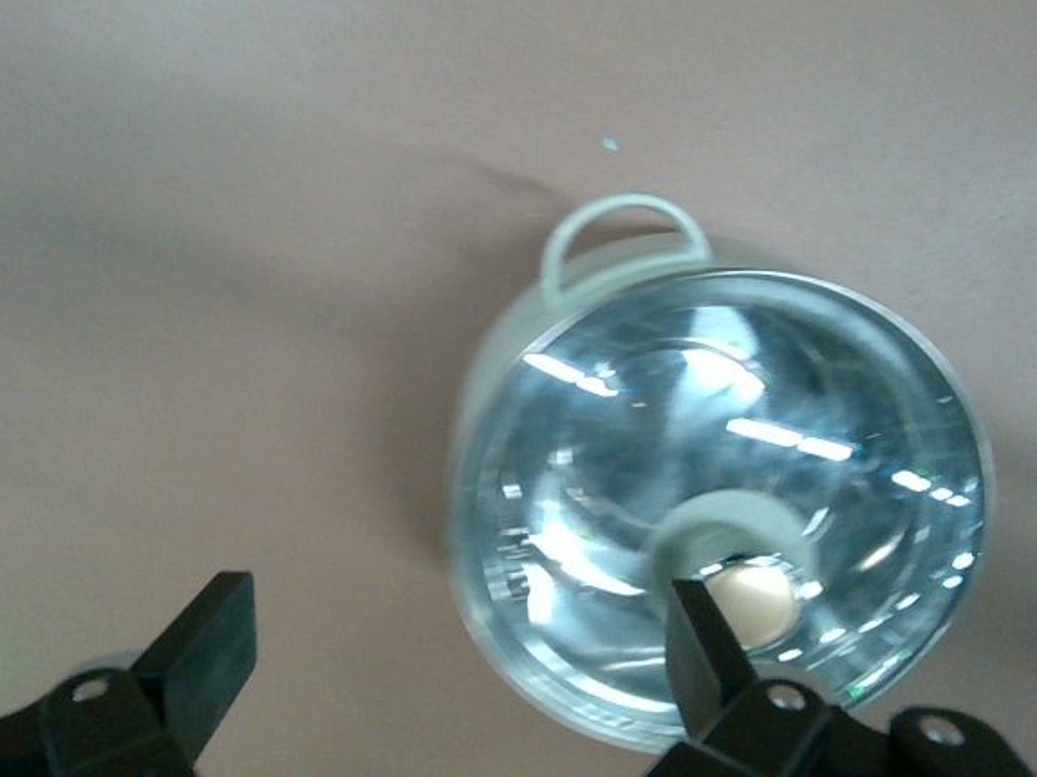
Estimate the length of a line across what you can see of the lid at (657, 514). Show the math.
Physical span ~ 23.5 cm
Opposite edges: (453, 561), (983, 440)
Apparent span = sqrt((983 - 453)**2 + (561 - 440)**2) = 544 px
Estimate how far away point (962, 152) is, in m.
0.398
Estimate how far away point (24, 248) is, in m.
0.426
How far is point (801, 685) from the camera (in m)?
0.106
